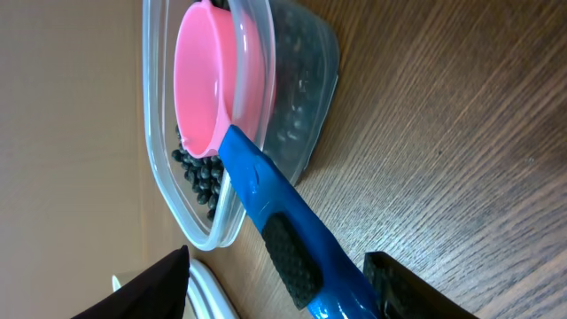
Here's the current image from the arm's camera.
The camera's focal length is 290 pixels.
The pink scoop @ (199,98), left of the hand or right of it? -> left
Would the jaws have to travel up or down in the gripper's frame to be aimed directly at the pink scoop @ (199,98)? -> up
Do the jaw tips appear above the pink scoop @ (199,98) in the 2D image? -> no
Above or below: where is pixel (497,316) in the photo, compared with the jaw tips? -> below
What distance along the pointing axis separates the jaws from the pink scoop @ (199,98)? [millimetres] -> 98
